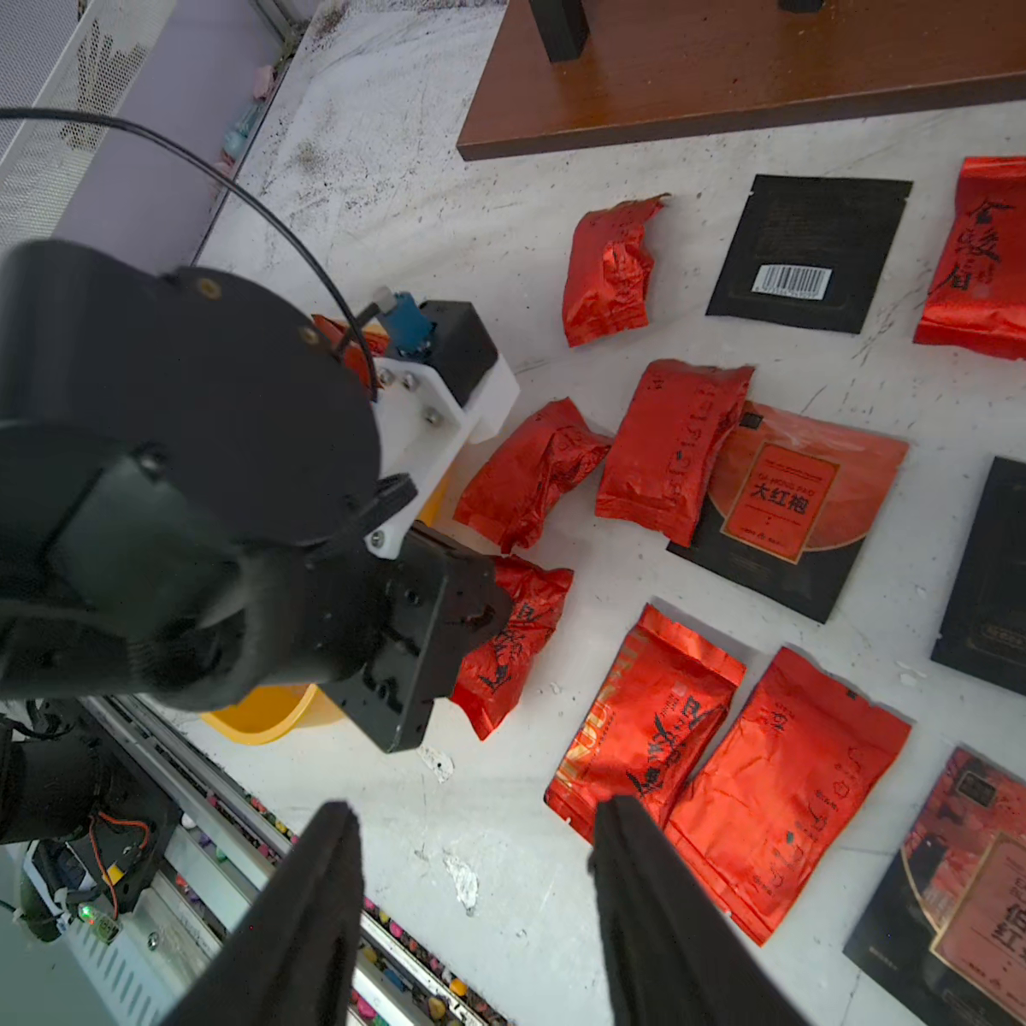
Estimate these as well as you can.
What is the length of the crinkled red tea bag near 656,714 at its widest or tallest, whichever is longer? Measure in mm.

105

If you stretched a string from the small bag near 553,451 straight to the crinkled red tea bag near 656,714, how long would it be? Measure in mm.

137

Out of the small bag near 553,451 and the crinkled red tea bag near 656,714, which is closer in?

crinkled red tea bag

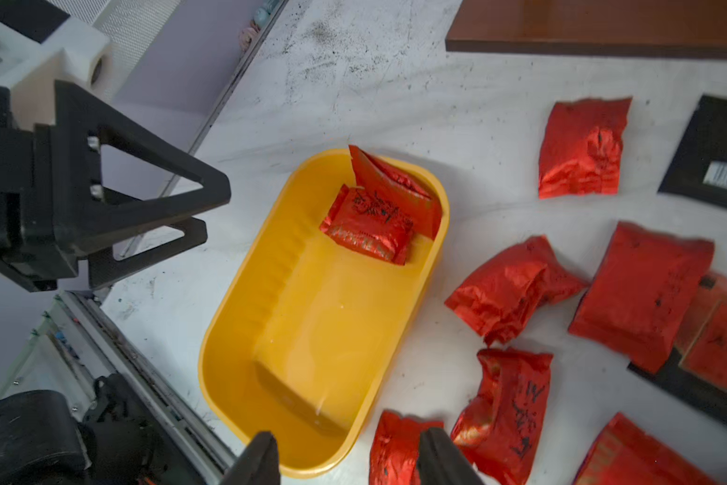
If you stretched a string from the glossy yellow plastic tray near 319,306 straight to the crinkled red tea bag near 585,124, how long would it be? Measure in mm.

274

